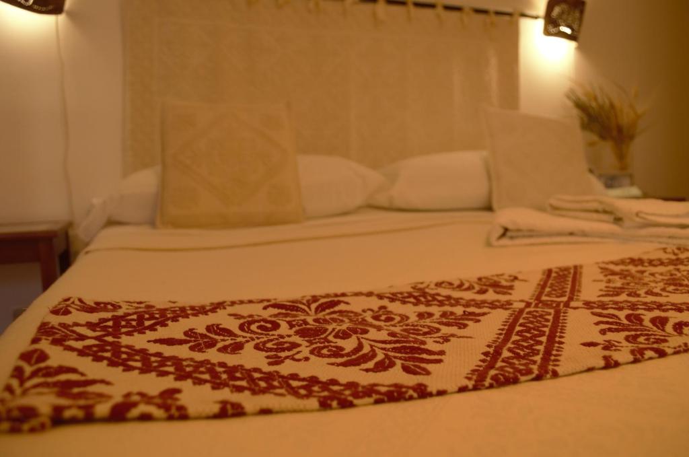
Could you tell me the width of the beige embroidered cushion located at (x=227, y=167)? Reply in plain English.
37 centimetres
Let me know the length of the white pillow located at (x=315, y=184). Reply in plain English.
86 centimetres, roughly.
How far would I have to move to get from the electrical cord on wall located at (x=65, y=121) to the white pillow located at (x=315, y=184) in a straight line? Reply in plain English.
Just about 84 centimetres.
Any idea how far the second white pillow located at (x=437, y=182) is from the beige embroidered cushion located at (x=227, y=167)? Reply in plain English.
About 67 centimetres.
